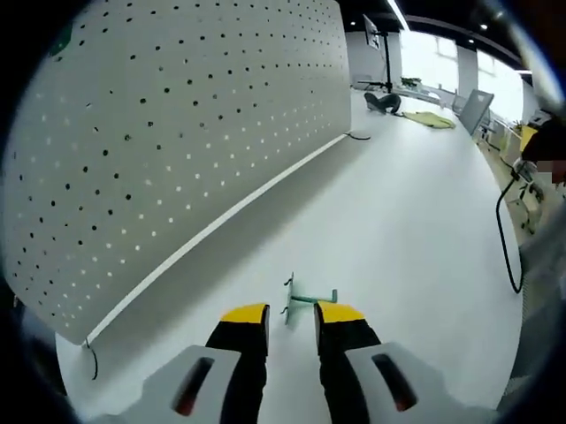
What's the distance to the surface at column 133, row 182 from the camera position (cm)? 13.2 cm.
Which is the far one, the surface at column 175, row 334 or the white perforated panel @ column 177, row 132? The white perforated panel @ column 177, row 132.
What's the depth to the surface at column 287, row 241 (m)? 0.201 m.
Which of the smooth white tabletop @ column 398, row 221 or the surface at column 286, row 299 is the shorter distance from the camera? The surface at column 286, row 299.
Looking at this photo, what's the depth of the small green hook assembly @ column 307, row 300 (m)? 0.146 m.
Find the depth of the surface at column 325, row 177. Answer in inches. 11.2 in.
